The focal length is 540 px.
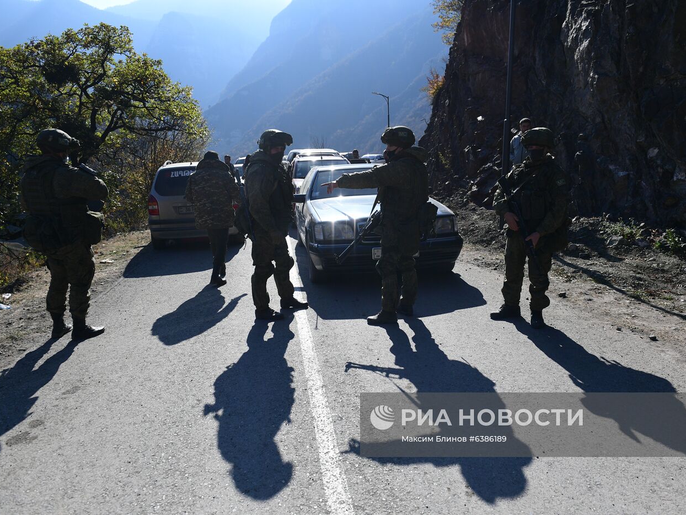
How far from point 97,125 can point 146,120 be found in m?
2.10

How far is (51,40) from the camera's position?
767 inches

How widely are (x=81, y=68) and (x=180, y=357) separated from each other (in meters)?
18.3

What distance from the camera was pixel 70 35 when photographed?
1965 cm

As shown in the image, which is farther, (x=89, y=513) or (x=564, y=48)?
(x=564, y=48)

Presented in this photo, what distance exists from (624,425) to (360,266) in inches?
166

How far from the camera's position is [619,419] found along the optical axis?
3640 millimetres

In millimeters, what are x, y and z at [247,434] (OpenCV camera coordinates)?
(-637, 1178, 3610)

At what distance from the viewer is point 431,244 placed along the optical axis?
24.6ft

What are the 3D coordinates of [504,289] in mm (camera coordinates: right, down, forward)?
(1841, 365, 6073)

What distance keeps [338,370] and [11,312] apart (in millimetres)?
5028

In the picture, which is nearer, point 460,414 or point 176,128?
point 460,414

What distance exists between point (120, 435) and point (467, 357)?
2935 millimetres

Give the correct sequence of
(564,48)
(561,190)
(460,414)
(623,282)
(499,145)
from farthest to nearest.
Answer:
1. (499,145)
2. (564,48)
3. (623,282)
4. (561,190)
5. (460,414)

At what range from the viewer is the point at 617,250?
351 inches

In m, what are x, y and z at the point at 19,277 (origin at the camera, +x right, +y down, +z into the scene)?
(-5.81, 0.36, 9.83)

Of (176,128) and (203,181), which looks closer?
(203,181)

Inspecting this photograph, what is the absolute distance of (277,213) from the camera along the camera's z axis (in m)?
6.31

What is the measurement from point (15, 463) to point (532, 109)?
1425 cm

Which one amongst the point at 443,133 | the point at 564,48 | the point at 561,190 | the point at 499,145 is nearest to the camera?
the point at 561,190

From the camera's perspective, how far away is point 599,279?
7612 mm

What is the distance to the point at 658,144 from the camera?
9.27 m

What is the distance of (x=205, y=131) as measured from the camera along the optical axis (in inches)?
923
